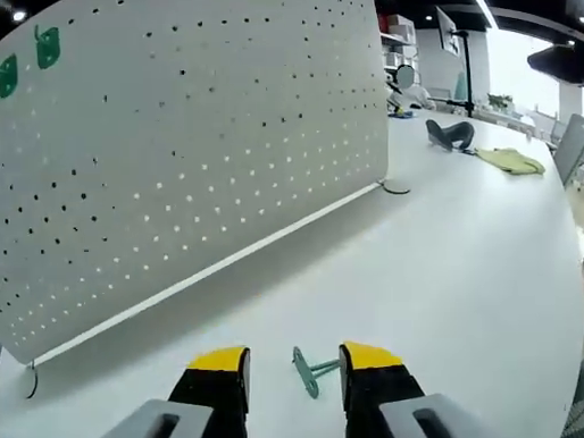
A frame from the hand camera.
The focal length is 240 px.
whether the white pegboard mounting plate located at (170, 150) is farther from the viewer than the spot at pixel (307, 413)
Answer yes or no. yes
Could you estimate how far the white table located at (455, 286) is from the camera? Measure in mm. 202 millimeters
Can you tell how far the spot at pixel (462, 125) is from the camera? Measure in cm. 58 centimeters
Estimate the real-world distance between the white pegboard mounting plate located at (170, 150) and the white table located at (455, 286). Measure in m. 0.32 meters
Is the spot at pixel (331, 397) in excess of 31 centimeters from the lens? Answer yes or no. no
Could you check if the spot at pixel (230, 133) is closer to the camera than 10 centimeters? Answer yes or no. no
